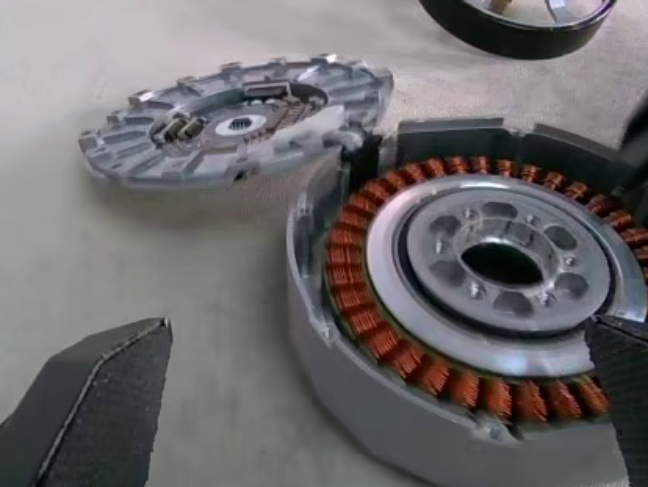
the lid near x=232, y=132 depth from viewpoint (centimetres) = 15.0
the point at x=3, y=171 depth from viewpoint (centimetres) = 14.5
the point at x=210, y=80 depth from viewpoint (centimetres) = 17.0
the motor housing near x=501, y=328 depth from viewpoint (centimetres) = 10.5
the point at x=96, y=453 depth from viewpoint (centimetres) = 6.9
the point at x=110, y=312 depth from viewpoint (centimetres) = 11.6
